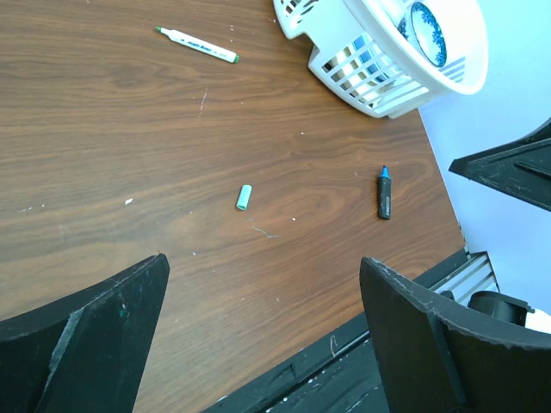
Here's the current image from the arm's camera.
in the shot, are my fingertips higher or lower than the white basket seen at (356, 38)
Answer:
The fingertips are lower in the shot.
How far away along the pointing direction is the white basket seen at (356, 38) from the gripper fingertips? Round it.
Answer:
The white basket seen at (356, 38) is 17 in ahead.
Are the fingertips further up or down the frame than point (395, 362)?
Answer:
In the frame, the fingertips appear further up.
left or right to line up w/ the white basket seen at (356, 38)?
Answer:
Right, no doubt.
